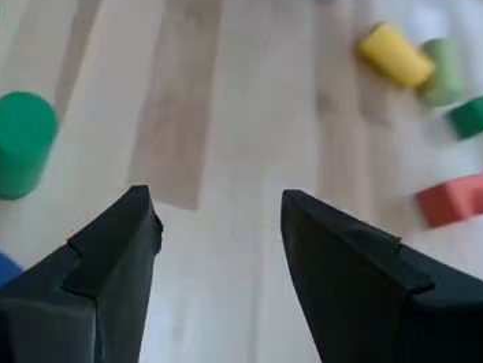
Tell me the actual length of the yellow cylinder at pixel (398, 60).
2.5 in
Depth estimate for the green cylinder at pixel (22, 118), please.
7.4 in
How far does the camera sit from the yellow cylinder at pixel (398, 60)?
15.1 in
